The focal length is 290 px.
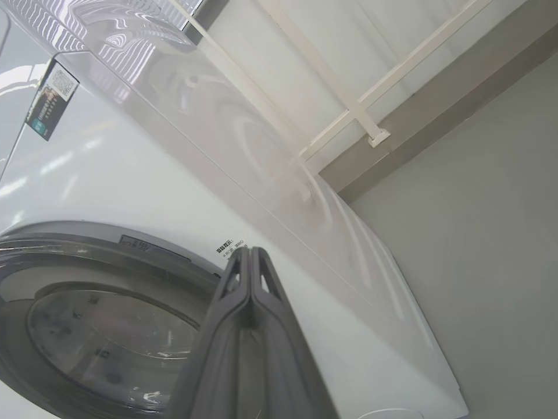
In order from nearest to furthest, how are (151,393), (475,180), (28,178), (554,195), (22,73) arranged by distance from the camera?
(22,73)
(28,178)
(151,393)
(554,195)
(475,180)

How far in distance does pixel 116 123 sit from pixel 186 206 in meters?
0.09

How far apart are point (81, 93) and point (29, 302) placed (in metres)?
0.29

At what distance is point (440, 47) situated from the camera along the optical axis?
1.17 m

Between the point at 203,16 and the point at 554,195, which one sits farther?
the point at 203,16

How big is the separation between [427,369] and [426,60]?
45.87 inches

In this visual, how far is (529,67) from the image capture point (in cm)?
93.8

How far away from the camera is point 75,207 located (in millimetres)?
261

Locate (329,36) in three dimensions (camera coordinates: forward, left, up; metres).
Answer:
(1.099, -0.175, 0.620)

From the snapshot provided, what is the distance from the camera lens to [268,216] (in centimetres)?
31.3

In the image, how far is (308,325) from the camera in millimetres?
336

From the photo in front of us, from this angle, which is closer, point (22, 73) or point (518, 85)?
point (22, 73)

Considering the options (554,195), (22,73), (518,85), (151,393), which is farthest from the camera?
(518,85)

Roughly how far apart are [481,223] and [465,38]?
0.82 meters

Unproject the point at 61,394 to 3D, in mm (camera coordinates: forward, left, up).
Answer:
(419, 376, -321)

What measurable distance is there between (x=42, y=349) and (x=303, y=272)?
44.0 centimetres

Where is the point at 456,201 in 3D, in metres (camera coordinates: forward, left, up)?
(0.807, -0.461, 0.020)

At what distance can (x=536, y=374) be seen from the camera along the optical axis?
44.7 cm

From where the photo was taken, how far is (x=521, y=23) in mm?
997

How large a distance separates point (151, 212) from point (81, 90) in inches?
4.54

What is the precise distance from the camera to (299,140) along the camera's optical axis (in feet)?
4.15

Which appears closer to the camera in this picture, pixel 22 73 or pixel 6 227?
pixel 22 73

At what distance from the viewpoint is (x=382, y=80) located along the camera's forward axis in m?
1.13
